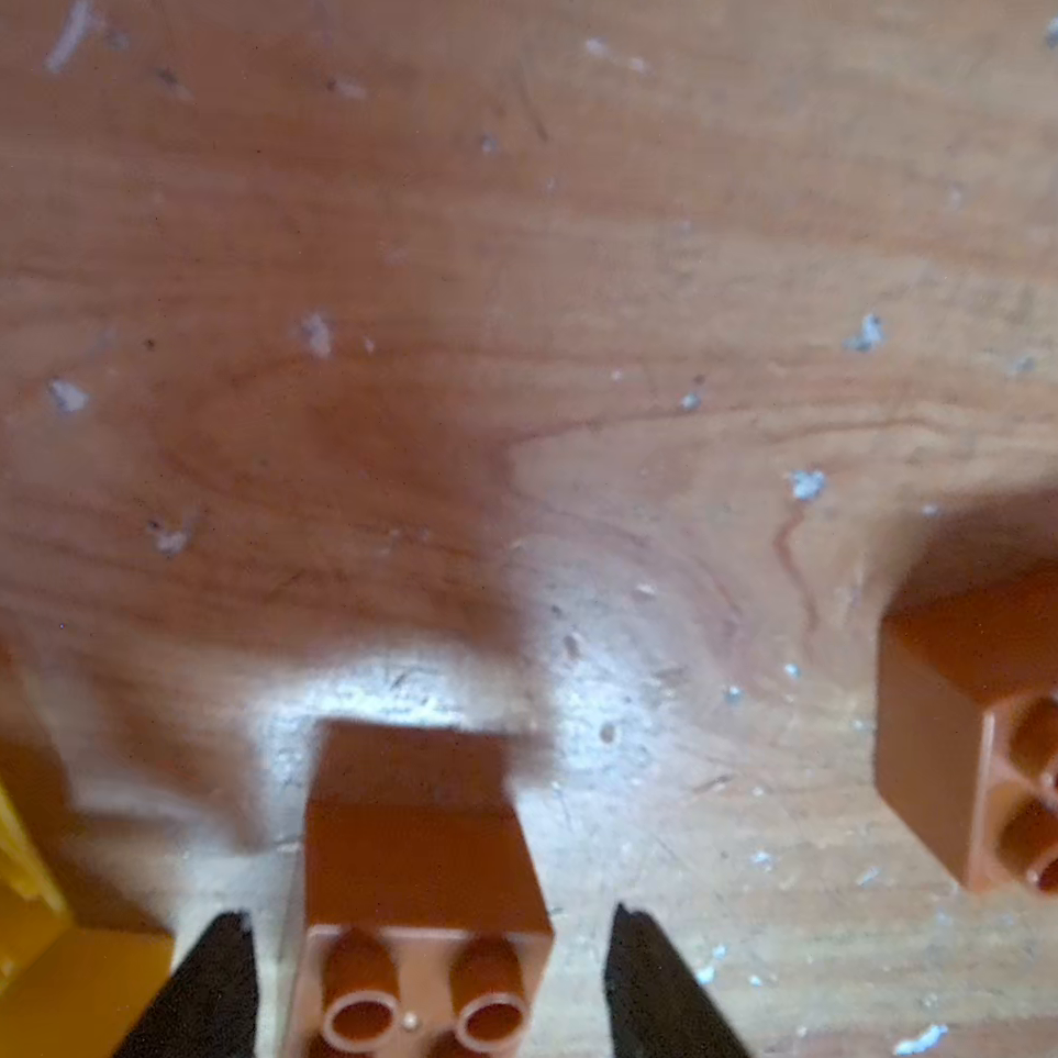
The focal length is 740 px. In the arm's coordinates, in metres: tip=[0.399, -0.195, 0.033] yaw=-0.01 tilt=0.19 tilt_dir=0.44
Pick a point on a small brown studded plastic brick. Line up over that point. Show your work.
Small brown studded plastic brick: pixel (422, 964)
Where the gripper would land: (421, 945)
Gap right in the picture ≈ -0.001 m
Gap up in the picture ≈ 0.003 m
Picture right, in the arm's axes = (cos(yaw), sin(yaw)) = (cos(-0.01), sin(-0.01)) = (1.000, -0.010)
Picture up, in the arm's axes = (-sin(yaw), cos(yaw)) = (0.010, 1.000)
Move = gap right × picture right + gap up × picture up = -0.001 × (1.000, -0.010) + 0.003 × (0.010, 1.000) = (-0.001, 0.003) m
New position = tip + move = (0.399, -0.195) + (-0.001, 0.003) = (0.398, -0.192) m
Distance to move = √((-0.001)² + 0.003²) = 0.003 m
Lined up before the move (within 0.02 m)? 0.003 < 0.02, so yes
